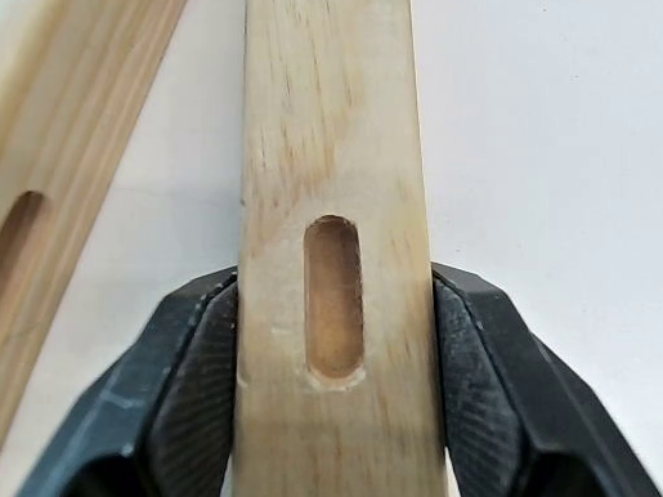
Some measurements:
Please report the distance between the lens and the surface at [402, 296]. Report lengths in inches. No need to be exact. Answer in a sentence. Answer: Seen from the camera, the surface at [402, 296] lies at a depth of 3 in.
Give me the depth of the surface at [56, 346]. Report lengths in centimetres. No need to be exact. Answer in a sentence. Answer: The camera sees the surface at [56, 346] at a depth of 11 cm.
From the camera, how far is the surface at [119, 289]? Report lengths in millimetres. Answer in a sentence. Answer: Along the camera's viewing axis, the surface at [119, 289] is 114 mm out.
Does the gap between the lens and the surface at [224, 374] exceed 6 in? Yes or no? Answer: no
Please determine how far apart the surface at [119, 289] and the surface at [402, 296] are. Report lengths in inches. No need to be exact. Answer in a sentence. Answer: The Euclidean distance from the surface at [119, 289] to the surface at [402, 296] measures 3 in.
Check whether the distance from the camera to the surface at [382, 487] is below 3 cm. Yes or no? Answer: no
